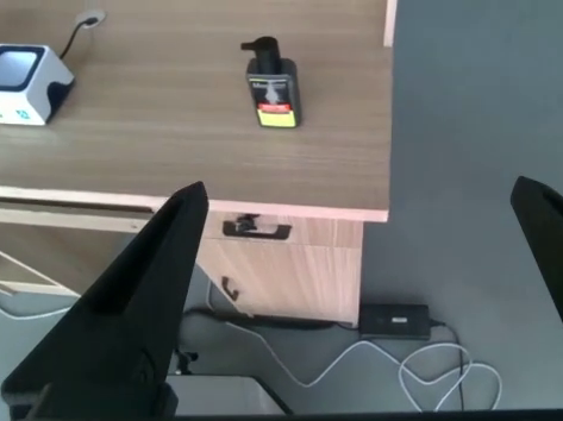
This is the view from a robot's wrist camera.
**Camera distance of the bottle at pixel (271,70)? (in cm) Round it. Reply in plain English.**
The distance between the lens and the bottle at pixel (271,70) is 49 cm.

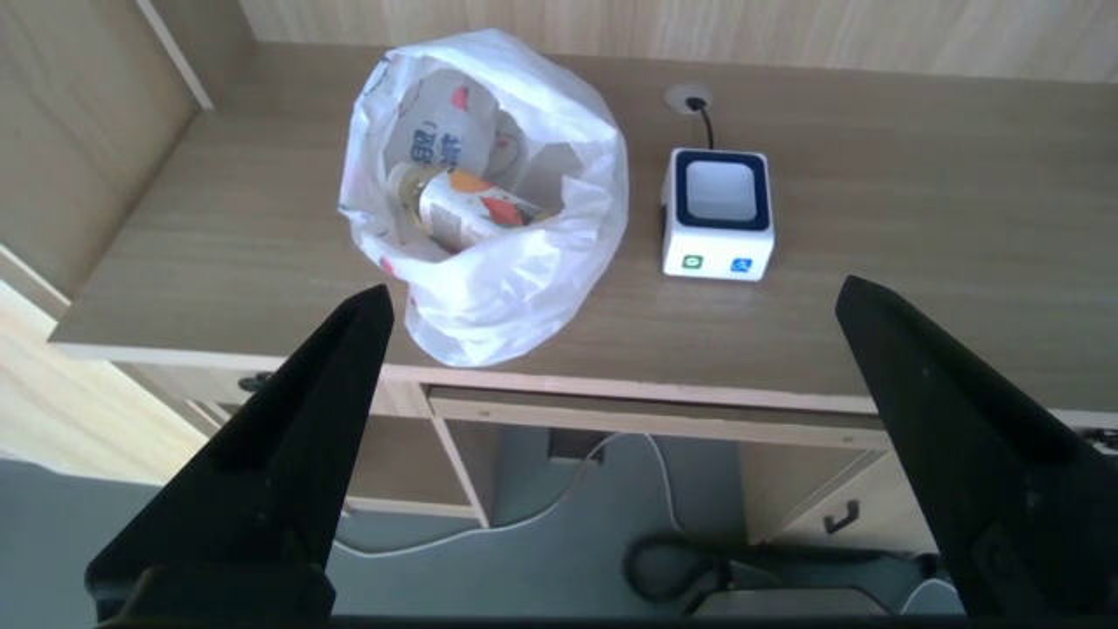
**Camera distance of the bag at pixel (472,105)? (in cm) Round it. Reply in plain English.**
The distance between the lens and the bag at pixel (472,105) is 61 cm.

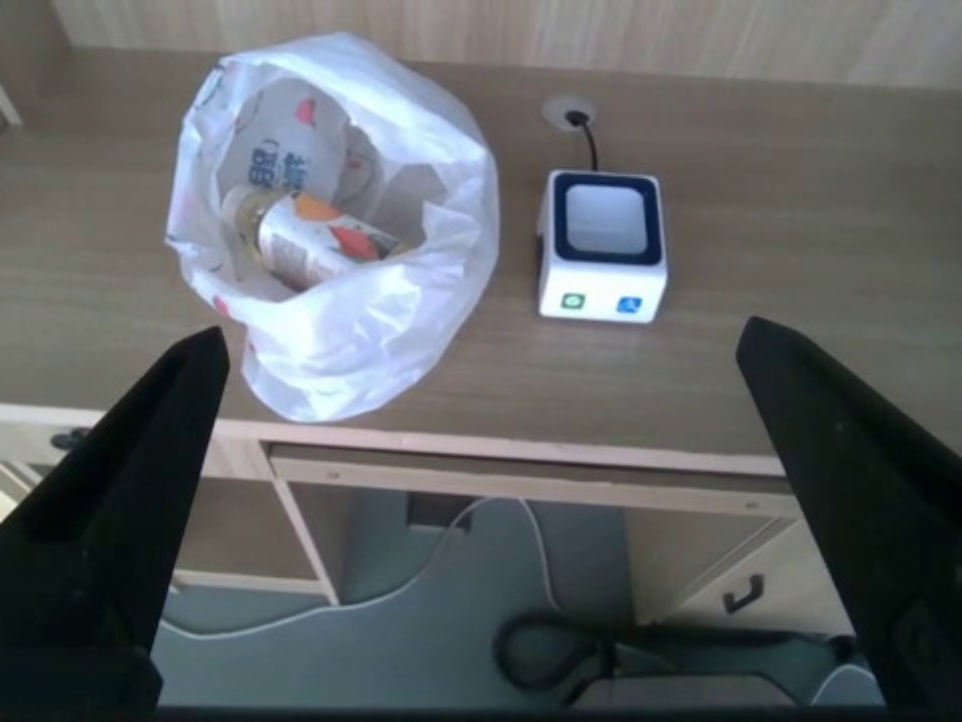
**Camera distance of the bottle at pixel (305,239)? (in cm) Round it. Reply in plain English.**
The distance between the lens and the bottle at pixel (305,239) is 52 cm.

